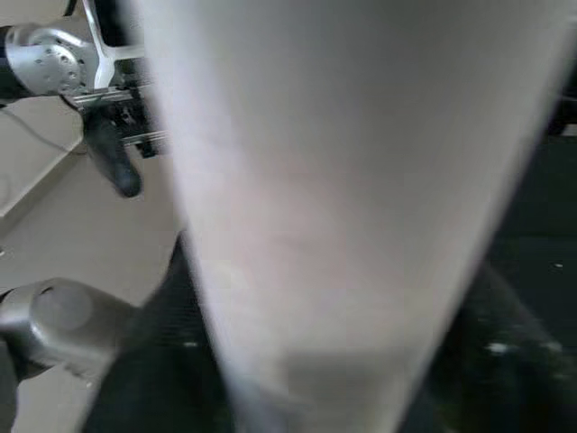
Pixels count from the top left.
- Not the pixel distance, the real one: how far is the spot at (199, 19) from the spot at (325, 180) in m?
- 0.026 m
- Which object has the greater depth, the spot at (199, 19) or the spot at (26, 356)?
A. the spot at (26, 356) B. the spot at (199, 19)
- A
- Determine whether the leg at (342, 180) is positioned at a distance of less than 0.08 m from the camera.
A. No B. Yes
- B
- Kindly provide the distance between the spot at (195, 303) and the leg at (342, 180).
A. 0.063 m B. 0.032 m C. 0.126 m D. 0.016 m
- B
